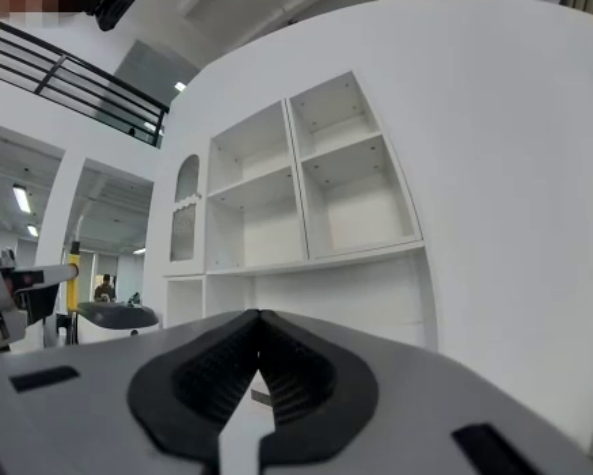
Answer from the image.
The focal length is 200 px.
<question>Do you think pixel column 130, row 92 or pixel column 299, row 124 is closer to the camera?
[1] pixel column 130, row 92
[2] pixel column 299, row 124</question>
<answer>[2] pixel column 299, row 124</answer>
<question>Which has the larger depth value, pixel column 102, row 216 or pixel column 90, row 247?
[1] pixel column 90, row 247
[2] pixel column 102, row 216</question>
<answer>[1] pixel column 90, row 247</answer>
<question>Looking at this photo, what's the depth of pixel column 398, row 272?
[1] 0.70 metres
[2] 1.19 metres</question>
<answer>[1] 0.70 metres</answer>
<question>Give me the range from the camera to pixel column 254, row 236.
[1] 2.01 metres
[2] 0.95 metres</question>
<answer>[2] 0.95 metres</answer>
